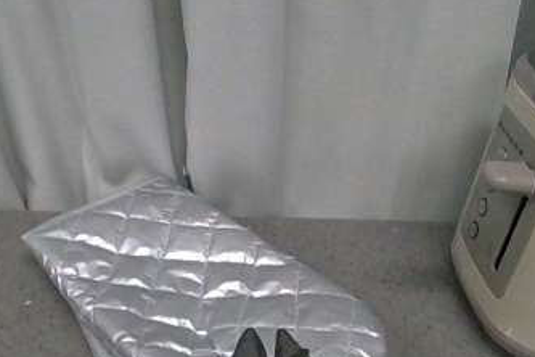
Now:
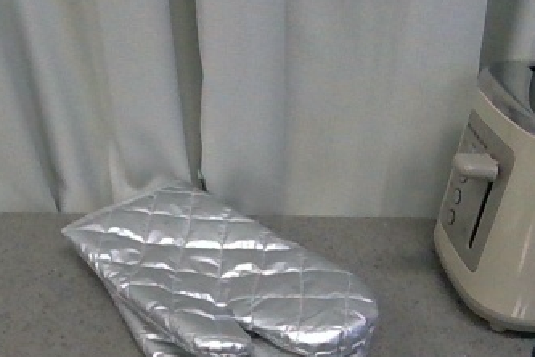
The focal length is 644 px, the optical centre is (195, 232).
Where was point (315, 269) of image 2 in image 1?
[313, 292]
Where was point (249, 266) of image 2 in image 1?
[237, 284]
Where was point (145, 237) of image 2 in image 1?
[118, 246]
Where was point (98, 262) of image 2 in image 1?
[61, 278]
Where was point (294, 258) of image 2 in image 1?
[289, 276]
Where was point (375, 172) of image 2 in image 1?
[385, 171]
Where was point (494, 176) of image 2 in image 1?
[531, 190]
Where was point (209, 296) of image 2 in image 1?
[188, 322]
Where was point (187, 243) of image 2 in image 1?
[166, 254]
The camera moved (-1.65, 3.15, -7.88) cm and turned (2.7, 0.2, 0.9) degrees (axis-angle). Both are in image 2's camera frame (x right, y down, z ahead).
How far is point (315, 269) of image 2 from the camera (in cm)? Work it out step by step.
In image 1: (313, 292)
Lens distortion: small
Corrected for the turn = (313, 292) rotated by (-2.7, -0.2, -0.9) degrees = (312, 321)
Disparity in y = 321 − 269 = 52 px
Pixels from centre = 321 − 232 = 89 px
Depth = (focal length × move down − pixels from centre × move ahead) / disparity = (644 × 3.15 − 89 × (-7.88)) / 52 = (2028.6 − (-701.32)) / 52 = 2729.92 / 52 = 52.5 cm
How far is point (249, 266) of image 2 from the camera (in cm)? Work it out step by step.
In image 1: (237, 284)
Lens distortion: small
Corrected for the turn = (237, 284) rotated by (-2.7, -0.2, -0.9) degrees = (236, 314)
Disparity in y = 314 − 266 = 48 px
Pixels from centre = 314 − 232 = 82 px
Depth = (focal length × move down − pixels from centre × move ahead) / disparity = (644 × 3.15 − 82 × (-7.88)) / 48 = (2028.6 − (-646.16)) / 48 = 2674.76 / 48 = 55.7 cm
